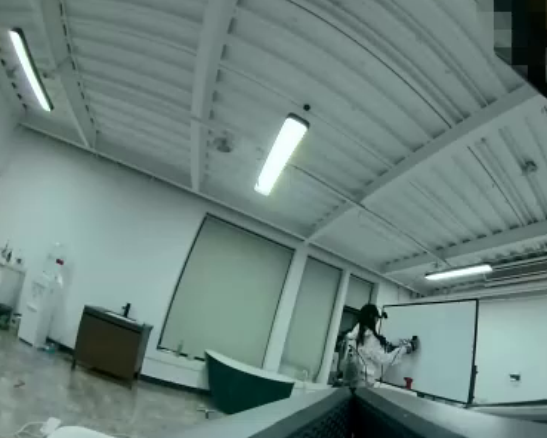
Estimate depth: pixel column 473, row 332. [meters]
1.630 m
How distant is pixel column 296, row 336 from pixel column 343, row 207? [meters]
3.155 m
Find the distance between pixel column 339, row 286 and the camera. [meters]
5.638 m
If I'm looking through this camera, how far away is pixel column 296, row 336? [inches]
188.5 in
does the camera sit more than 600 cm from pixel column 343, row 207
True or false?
false
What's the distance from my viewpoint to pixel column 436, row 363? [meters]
1.842 m
